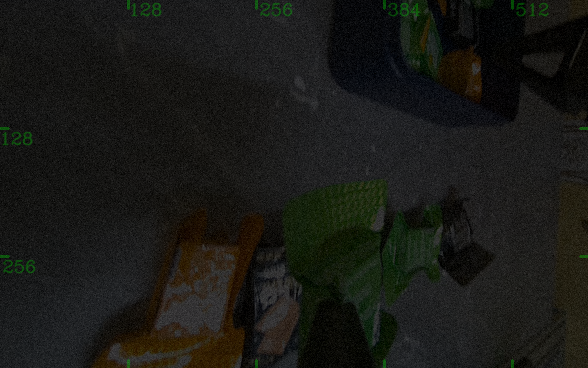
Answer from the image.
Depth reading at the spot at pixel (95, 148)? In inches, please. 5.6
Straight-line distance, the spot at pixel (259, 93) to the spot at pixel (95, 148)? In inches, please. 3.3
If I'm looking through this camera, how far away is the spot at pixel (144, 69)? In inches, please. 5.8
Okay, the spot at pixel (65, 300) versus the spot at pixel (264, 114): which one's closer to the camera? spot at pixel (65, 300)
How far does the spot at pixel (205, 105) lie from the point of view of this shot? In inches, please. 6.4
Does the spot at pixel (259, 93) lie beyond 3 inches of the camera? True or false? true
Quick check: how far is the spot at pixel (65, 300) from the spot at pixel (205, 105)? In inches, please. 4.0
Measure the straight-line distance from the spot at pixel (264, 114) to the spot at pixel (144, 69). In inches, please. 2.6
